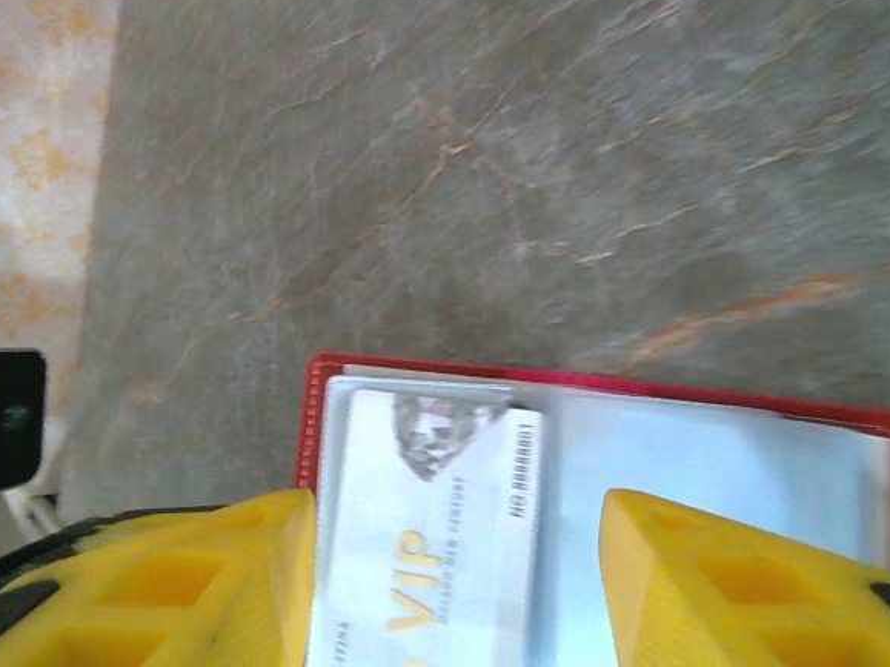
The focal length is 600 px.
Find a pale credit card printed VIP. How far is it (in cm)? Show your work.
Pixel: (429, 575)
Opposite edges: (334, 527), (533, 547)
Apparent size = √((533 − 334)² + (547 − 527)²) = 200 px
True size ≈ 5.3 cm
Depth = focal length × true size / apparent size = 600 × 5.3 / 200 = 15.9 cm
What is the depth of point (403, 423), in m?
0.161
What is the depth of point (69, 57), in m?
0.582
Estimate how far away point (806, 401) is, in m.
0.129
